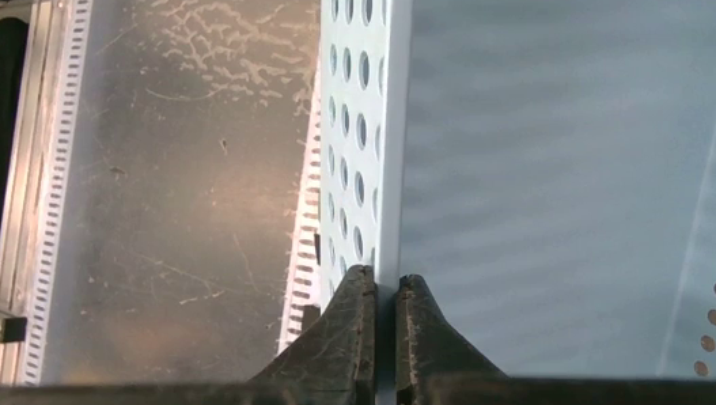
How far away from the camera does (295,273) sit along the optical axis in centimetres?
50.2

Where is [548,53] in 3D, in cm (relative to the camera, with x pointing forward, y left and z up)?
(22.0, -7.3, 5.7)

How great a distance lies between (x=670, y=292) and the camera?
276 mm

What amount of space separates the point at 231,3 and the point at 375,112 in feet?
1.61

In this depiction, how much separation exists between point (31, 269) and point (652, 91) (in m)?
0.70

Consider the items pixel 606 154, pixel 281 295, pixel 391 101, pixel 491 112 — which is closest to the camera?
pixel 391 101

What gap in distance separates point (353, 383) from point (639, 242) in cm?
22.5

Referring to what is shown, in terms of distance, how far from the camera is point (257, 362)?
1.692 feet

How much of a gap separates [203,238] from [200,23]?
0.21 meters

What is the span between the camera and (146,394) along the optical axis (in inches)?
1.37

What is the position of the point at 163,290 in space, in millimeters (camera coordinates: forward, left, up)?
(588, 188, -86)

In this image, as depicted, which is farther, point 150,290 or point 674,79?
point 150,290

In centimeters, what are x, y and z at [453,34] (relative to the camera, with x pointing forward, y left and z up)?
(20.5, -3.4, 5.9)

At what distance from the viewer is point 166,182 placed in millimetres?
598

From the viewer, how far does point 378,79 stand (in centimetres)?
12.4

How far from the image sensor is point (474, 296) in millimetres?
234

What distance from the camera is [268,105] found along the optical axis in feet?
1.75

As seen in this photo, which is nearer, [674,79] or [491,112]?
[491,112]

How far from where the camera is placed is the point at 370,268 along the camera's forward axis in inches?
5.25

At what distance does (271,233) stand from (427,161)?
1.068 feet

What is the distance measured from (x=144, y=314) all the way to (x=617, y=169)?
0.49 m

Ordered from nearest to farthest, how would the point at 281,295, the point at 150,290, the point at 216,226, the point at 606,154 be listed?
1. the point at 606,154
2. the point at 281,295
3. the point at 216,226
4. the point at 150,290

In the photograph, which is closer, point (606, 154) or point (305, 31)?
point (606, 154)
